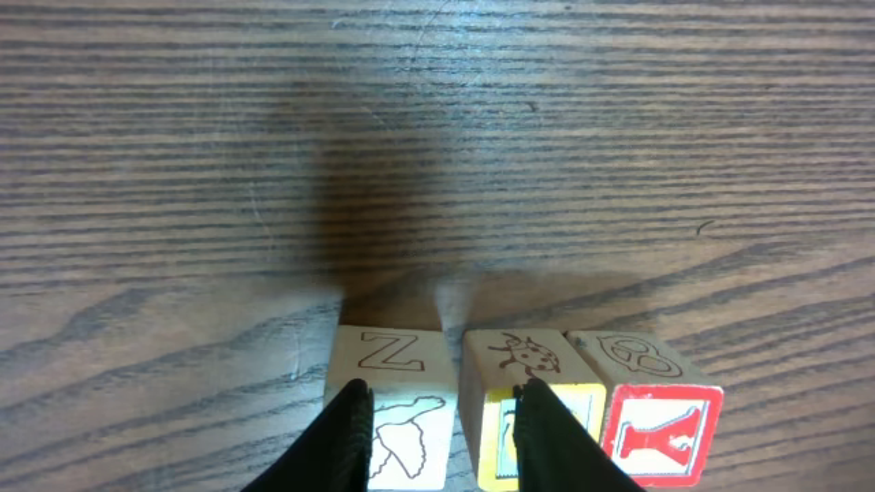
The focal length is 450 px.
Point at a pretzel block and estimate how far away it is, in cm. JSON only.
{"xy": [666, 398], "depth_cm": 10.8}
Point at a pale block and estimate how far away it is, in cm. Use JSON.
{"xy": [397, 357], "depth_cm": 11.2}
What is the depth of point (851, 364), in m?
0.149
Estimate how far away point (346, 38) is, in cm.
10.7
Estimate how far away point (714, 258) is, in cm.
13.3
